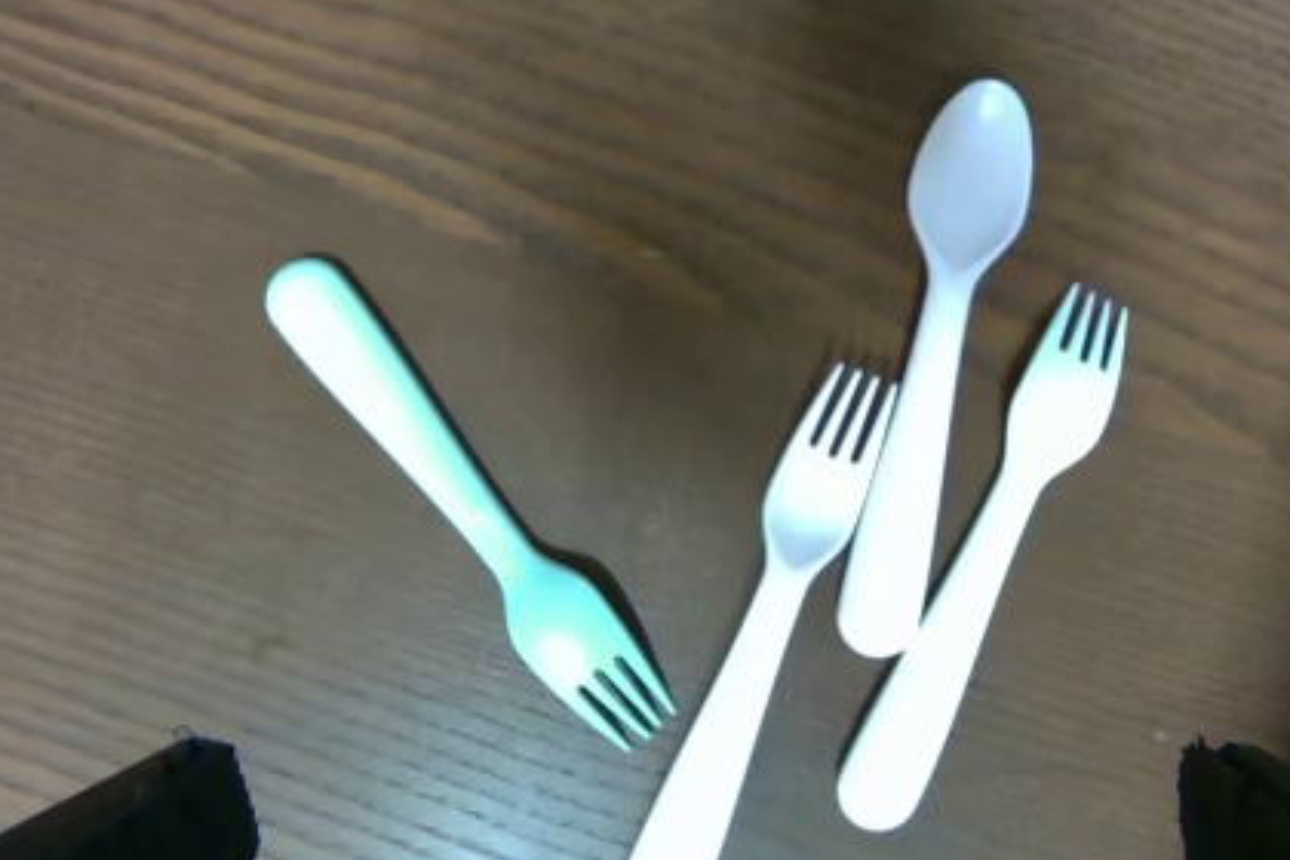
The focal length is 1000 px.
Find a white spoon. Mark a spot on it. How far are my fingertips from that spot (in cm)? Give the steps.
Where the fingertips would meet: pixel (693, 796), depth: about 9.5 cm
White spoon: pixel (975, 161), depth: about 27.1 cm
Ahead = object depth - fingertip depth = 27.1 - 9.5 = 17.6 cm
Right of the fingertips: about 7.5 cm
Down from the fingertips: about -11.1 cm
Straight-line distance = sqrt(ahead^2 + right^2 + down^2) = sqrt(17.6^2 + 7.5^2 + (-11.1)^2) = 22.1 cm
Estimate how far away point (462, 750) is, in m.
0.26
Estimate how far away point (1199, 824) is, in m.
0.09
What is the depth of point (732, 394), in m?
0.28
